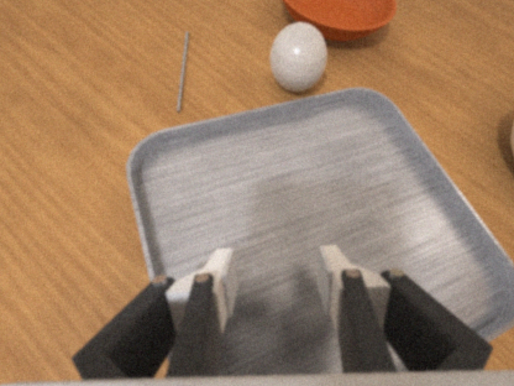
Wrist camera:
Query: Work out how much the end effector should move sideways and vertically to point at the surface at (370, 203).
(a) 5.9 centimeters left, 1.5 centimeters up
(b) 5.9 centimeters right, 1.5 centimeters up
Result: (b)
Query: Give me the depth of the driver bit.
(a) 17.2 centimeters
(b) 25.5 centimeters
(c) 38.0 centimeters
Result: (a)
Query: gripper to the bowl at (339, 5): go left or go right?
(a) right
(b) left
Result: (a)
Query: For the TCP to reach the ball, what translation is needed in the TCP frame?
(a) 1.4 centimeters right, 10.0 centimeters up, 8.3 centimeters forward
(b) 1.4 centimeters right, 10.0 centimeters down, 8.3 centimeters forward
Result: (a)
